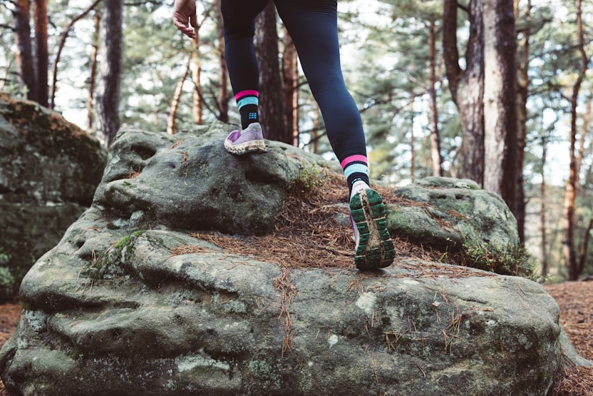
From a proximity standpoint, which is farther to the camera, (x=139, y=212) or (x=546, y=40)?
(x=546, y=40)

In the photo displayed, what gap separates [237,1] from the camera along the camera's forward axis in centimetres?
272

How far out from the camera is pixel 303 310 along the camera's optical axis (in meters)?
2.25

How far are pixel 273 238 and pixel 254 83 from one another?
1.04 meters

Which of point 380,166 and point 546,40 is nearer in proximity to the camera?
point 546,40

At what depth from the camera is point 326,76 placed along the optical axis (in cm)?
250

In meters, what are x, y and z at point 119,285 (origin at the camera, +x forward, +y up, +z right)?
(2.60, -0.50, -1.02)

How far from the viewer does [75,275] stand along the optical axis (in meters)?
2.70

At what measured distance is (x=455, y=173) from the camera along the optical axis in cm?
2022

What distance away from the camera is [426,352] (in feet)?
6.90

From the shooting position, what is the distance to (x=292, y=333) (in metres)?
2.17

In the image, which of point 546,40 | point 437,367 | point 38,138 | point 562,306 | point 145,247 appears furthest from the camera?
point 546,40

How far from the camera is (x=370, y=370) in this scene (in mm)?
2057

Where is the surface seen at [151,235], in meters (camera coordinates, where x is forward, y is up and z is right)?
(2.73, -0.23, -0.88)

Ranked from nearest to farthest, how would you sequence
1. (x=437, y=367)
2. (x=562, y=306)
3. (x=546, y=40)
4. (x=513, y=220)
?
(x=437, y=367)
(x=513, y=220)
(x=562, y=306)
(x=546, y=40)

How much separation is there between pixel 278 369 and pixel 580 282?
671cm

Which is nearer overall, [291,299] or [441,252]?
[291,299]

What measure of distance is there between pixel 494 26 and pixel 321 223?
5022mm

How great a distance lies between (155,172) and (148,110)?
16632 mm

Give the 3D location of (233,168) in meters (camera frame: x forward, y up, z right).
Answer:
(3.25, 0.21, -0.45)

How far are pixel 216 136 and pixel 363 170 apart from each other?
1683 mm

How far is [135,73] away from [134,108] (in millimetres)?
2312

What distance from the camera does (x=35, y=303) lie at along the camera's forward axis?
2644 mm
